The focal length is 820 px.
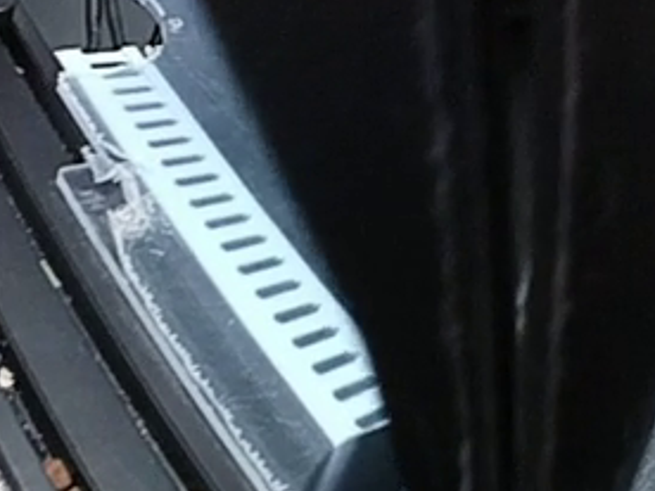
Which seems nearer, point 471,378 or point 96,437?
point 471,378

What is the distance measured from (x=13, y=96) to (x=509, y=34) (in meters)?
0.282

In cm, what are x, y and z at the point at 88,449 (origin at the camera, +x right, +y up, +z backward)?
(-6.3, -5.1, -20.2)

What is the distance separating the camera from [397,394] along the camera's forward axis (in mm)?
59

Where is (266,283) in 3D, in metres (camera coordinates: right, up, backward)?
(-0.020, -0.012, -0.268)

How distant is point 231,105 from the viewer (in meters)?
0.337

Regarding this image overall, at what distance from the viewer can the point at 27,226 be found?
0.832ft

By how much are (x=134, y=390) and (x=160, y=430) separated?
1.4 centimetres

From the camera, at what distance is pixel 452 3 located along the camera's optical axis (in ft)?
0.137

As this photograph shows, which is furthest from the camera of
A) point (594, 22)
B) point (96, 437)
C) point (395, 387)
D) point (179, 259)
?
point (179, 259)

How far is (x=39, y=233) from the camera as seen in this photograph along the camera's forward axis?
0.250 m

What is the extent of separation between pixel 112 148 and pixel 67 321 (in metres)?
0.081

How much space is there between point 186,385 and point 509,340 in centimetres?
18.2

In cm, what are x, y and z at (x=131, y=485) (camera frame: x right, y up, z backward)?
(-5.1, -6.0, -19.9)

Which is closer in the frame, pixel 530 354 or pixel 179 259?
pixel 530 354

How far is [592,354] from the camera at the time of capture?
0.161ft

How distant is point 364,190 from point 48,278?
0.207 meters

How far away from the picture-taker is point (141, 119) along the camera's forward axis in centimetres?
30.6

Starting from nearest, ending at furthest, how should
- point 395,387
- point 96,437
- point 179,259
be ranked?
1. point 395,387
2. point 96,437
3. point 179,259

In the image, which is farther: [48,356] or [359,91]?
[48,356]

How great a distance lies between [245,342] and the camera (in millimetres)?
246

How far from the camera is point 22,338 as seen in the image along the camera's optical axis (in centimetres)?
21.8
